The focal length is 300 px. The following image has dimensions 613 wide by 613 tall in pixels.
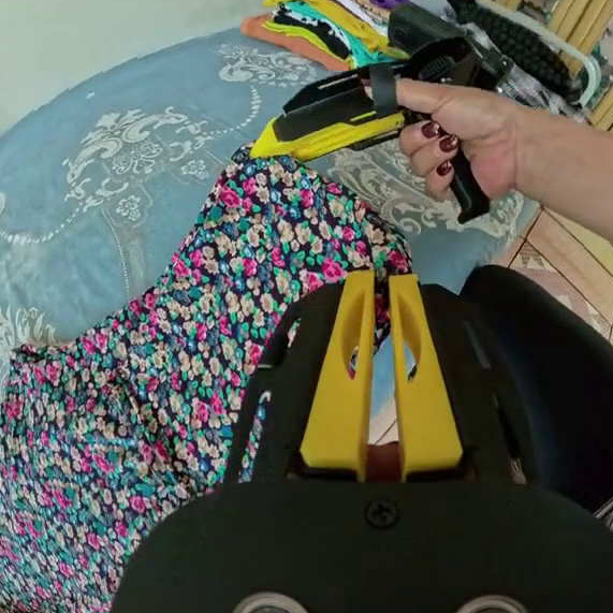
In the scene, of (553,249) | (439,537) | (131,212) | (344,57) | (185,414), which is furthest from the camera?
(553,249)

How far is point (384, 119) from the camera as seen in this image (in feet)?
0.551

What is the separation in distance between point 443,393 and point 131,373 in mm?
327

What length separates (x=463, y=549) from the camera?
0.038m

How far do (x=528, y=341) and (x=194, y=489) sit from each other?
1.263ft

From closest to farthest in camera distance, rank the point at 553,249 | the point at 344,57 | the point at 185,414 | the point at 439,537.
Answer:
1. the point at 439,537
2. the point at 185,414
3. the point at 344,57
4. the point at 553,249

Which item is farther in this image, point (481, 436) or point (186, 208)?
point (186, 208)

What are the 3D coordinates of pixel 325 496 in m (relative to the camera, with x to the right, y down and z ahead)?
(0.002, 0.037, 0.053)

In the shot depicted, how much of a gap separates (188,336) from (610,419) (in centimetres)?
42.4

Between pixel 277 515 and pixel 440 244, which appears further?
pixel 440 244

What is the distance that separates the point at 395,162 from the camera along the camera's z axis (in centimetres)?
46.4

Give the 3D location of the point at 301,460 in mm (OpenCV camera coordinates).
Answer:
(-3, 37, 69)

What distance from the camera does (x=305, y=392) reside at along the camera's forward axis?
8.0 centimetres

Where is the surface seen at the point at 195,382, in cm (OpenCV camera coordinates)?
(-11.1, 7.4, 29.1)

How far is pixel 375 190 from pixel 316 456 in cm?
43.5

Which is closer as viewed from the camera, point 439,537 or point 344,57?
point 439,537

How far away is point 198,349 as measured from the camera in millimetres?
292

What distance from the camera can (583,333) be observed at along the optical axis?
242 millimetres

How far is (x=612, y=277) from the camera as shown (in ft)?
3.506

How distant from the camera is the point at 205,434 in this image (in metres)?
0.278

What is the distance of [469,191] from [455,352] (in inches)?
5.50

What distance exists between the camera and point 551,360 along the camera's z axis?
0.253 m

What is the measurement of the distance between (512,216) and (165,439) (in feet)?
1.962
